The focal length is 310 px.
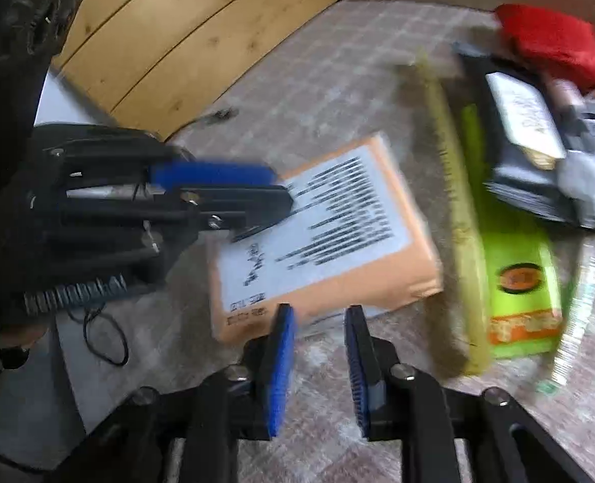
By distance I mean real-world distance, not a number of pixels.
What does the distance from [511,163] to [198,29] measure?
36.3 cm

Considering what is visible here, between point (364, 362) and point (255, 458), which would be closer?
point (364, 362)

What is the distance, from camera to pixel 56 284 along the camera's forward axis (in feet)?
0.22

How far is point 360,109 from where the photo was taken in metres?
0.24

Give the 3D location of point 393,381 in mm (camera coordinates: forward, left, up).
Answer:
(74, -25, -37)

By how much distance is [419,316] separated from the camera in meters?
0.15

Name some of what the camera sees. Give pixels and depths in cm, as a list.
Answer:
- rug (318, 108): 26.1 cm
- orange parcel (318, 228): 14.2 cm

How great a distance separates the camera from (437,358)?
13.8cm

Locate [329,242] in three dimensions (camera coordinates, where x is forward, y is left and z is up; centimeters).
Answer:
(13.7, -1.4, -0.1)

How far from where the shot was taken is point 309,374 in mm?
164

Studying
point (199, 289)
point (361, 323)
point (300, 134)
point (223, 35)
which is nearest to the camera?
point (361, 323)

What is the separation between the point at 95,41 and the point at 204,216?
0.32 metres

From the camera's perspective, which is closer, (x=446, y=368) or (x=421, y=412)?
(x=421, y=412)

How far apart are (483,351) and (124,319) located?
28.1 centimetres

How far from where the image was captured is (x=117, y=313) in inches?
10.33

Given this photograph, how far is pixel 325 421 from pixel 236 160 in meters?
0.22

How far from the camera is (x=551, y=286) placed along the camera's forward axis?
0.12 metres

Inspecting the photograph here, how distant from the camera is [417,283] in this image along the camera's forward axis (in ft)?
0.41
